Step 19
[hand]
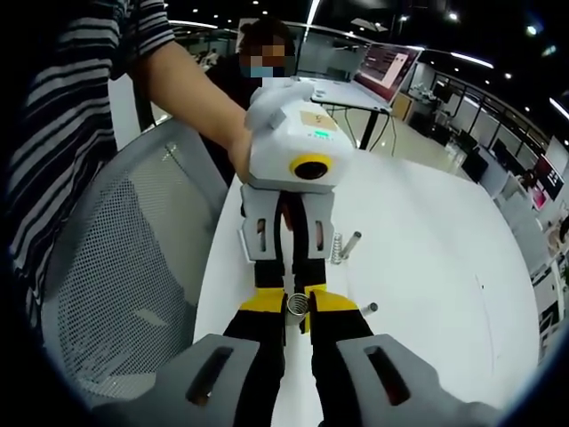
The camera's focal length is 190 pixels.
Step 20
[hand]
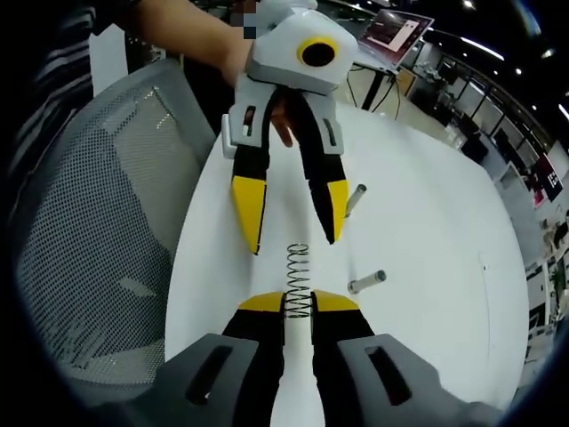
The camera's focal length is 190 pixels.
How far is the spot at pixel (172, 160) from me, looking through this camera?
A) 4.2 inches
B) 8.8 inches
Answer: B
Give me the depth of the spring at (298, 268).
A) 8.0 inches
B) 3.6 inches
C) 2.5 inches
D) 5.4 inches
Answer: A
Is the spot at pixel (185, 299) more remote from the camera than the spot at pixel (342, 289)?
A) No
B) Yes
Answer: A
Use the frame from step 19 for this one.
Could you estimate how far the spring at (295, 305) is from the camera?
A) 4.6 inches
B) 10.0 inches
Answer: A
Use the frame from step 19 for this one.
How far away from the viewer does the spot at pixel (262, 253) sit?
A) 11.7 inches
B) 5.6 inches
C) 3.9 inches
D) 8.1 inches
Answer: B
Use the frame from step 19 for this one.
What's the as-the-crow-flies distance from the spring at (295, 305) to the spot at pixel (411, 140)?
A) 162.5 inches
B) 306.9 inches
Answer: A
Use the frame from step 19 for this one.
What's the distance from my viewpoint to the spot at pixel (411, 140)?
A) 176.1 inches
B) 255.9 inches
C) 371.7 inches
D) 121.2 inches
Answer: D
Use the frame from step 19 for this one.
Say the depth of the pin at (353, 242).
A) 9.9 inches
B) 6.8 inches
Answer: A
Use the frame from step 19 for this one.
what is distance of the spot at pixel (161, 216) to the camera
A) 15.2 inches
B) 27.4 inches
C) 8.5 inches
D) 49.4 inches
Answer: C
